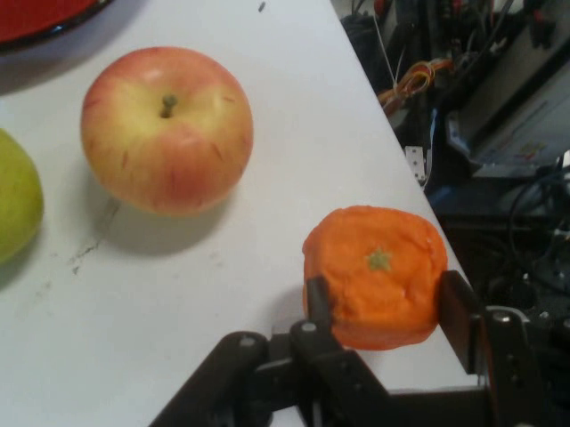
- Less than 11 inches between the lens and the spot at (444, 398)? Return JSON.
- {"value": true}
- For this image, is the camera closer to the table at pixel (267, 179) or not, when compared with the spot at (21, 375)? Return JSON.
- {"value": false}
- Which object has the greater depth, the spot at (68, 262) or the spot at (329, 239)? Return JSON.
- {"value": "spot at (68, 262)"}
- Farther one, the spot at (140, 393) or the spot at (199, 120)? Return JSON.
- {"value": "spot at (140, 393)"}
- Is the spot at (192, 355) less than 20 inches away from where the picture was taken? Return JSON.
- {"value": true}
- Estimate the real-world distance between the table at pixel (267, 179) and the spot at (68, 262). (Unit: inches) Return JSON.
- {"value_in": 5}
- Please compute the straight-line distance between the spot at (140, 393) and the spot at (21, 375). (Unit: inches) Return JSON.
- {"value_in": 2}
